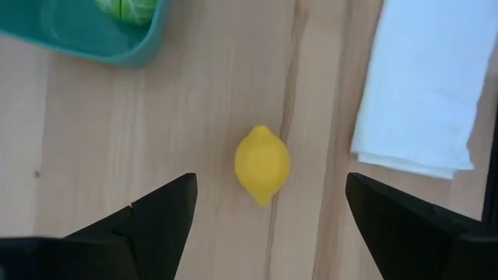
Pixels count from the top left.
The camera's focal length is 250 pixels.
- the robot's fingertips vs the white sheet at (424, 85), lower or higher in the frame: lower
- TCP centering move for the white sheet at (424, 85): 153mm to the right, then 25mm up
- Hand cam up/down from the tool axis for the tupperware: up
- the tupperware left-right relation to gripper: left
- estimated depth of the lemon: 182mm
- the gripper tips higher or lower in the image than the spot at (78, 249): higher
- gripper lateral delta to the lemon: 3mm to the left
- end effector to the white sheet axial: 143mm
